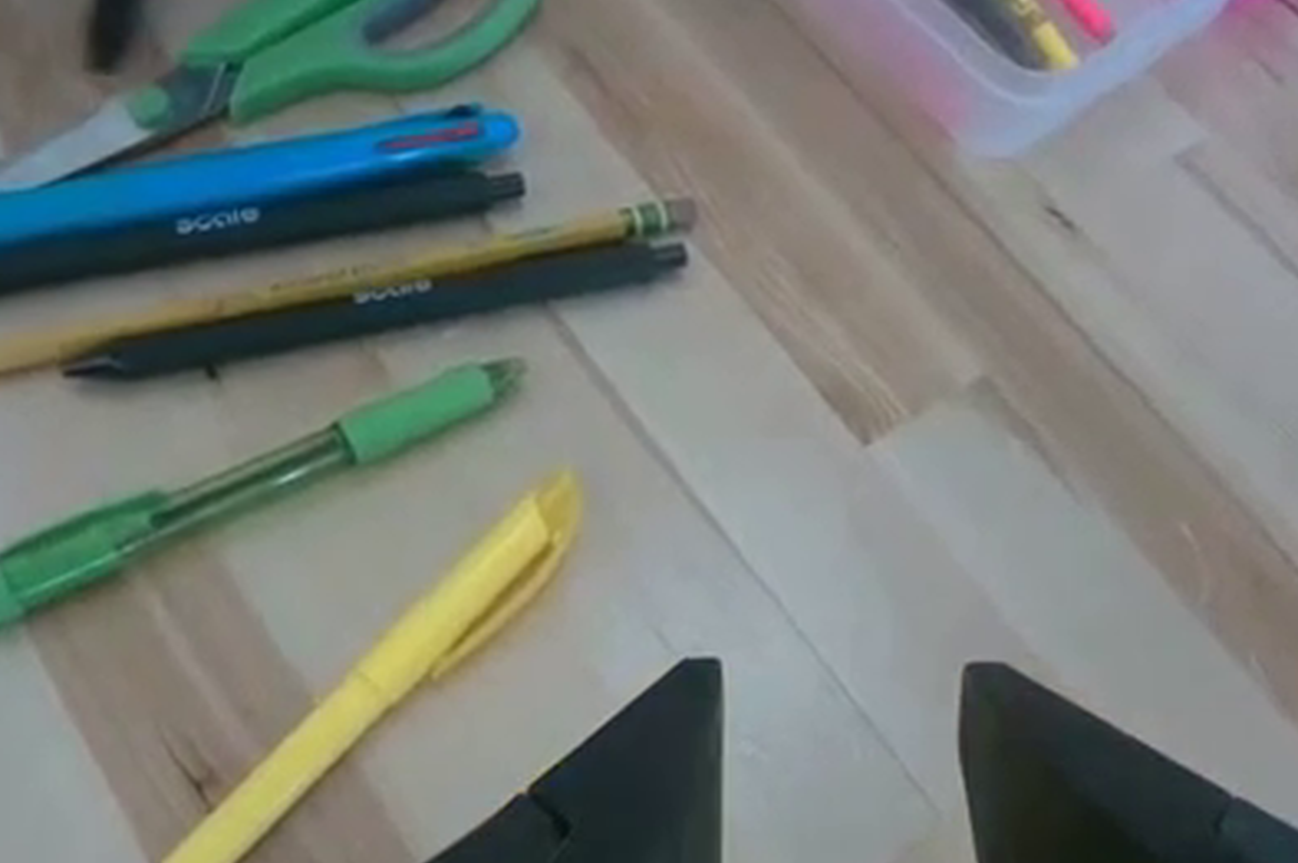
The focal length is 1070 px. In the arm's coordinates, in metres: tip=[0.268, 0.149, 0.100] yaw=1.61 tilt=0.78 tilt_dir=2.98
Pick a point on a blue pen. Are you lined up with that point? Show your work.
Blue pen: pixel (452, 136)
Where the gripper would land if lowered vertically: (678, 842)
Offset right in the picture: about -0.063 m
Offset up in the picture: about 0.172 m
Picture right, in the arm's axes = (cos(yaw), sin(yaw)) = (cos(1.61), sin(1.61)) = (-0.039, 0.999)
Picture up, in the arm's axes = (-sin(yaw), cos(yaw)) = (-0.999, -0.039)
Move = offset right * picture right + offset up * picture up = -0.063 * (-0.039, 0.999) + 0.172 * (-0.999, -0.039) = (-0.169, -0.070) m
Goal = tip + move = (0.268, 0.149) + (-0.169, -0.070) = (0.099, 0.079) m
Length of the move = sqrt((-0.169)^2 + (-0.070)^2) = 0.183 m
Lined up (within 0.02 m)? 0.183 >= 0.02, so no
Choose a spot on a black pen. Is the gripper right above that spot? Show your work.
Black pen: pixel (268, 225)
Where the gripper would land if lowered vertically: (678, 842)
Offset right in the picture: about -0.104 m
Offset up in the picture: about 0.139 m
Picture right, in the arm's axes = (cos(yaw), sin(yaw)) = (cos(1.61), sin(1.61)) = (-0.039, 0.999)
Picture up, in the arm's axes = (-sin(yaw), cos(yaw)) = (-0.999, -0.039)
Move = offset right * picture right + offset up * picture up = -0.104 * (-0.039, 0.999) + 0.139 * (-0.999, -0.039) = (-0.135, -0.109) m
Goal = tip + move = (0.268, 0.149) + (-0.135, -0.109) = (0.133, 0.040) m
Length of the move = sqrt((-0.135)^2 + (-0.109)^2) = 0.174 m
Lined up (within 0.02 m)? 0.174 >= 0.02, so no
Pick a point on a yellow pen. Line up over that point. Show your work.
Yellow pen: pixel (502, 571)
Where the gripper would land if lowered vertically: (678, 842)
Offset right in the picture: about -0.041 m
Offset up in the picture: about 0.055 m
Picture right, in the arm's axes = (cos(yaw), sin(yaw)) = (cos(1.61), sin(1.61)) = (-0.039, 0.999)
Picture up, in the arm's axes = (-sin(yaw), cos(yaw)) = (-0.999, -0.039)
Move = offset right * picture right + offset up * picture up = -0.041 * (-0.039, 0.999) + 0.055 * (-0.999, -0.039) = (-0.053, -0.043) m
Goal = tip + move = (0.268, 0.149) + (-0.053, -0.043) = (0.215, 0.106) m
Length of the move = sqrt((-0.053)^2 + (-0.043)^2) = 0.068 m
Lined up already (within 0.02 m)? 0.068 >= 0.02, so no
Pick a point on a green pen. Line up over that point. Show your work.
Green pen: pixel (77, 555)
Where the gripper would land if lowered vertically: (678, 842)
Offset right in the picture: about -0.124 m
Offset up in the picture: about 0.052 m
Picture right, in the arm's axes = (cos(yaw), sin(yaw)) = (cos(1.61), sin(1.61)) = (-0.039, 0.999)
Picture up, in the arm's axes = (-sin(yaw), cos(yaw)) = (-0.999, -0.039)
Move = offset right * picture right + offset up * picture up = -0.124 * (-0.039, 0.999) + 0.052 * (-0.999, -0.039) = (-0.047, -0.126) m
Goal = tip + move = (0.268, 0.149) + (-0.047, -0.126) = (0.221, 0.023) m
Length of the move = sqrt((-0.047)^2 + (-0.126)^2) = 0.134 m
Lined up already (within 0.02 m)? 0.134 >= 0.02, so no
